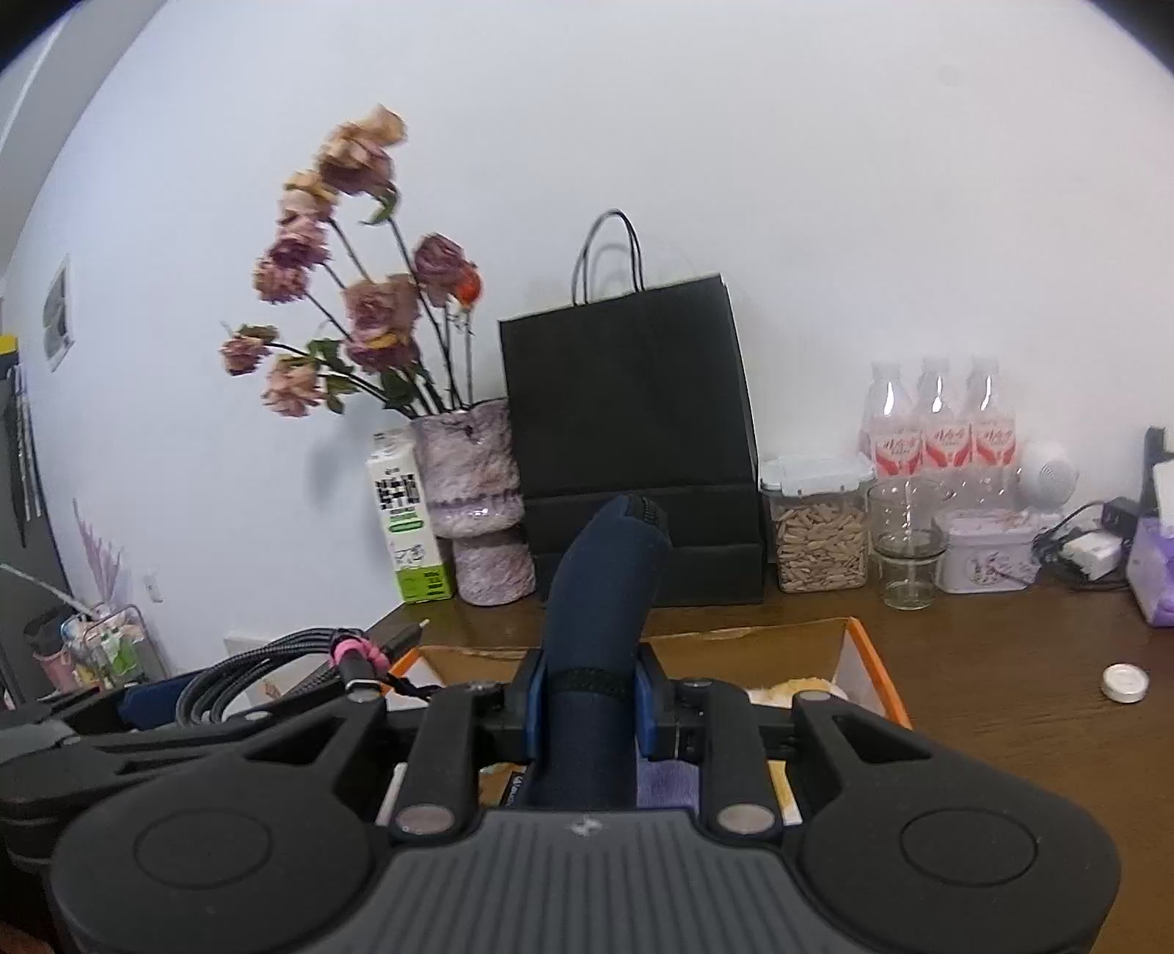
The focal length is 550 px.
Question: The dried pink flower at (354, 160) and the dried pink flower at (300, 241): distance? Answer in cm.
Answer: 12.7

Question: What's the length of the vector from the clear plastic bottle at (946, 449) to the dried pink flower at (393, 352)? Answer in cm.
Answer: 59.5

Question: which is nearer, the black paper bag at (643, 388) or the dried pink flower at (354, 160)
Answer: dried pink flower

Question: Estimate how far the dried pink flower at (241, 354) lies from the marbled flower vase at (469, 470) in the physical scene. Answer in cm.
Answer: 35.1

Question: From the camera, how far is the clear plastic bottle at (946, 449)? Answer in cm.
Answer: 49.4

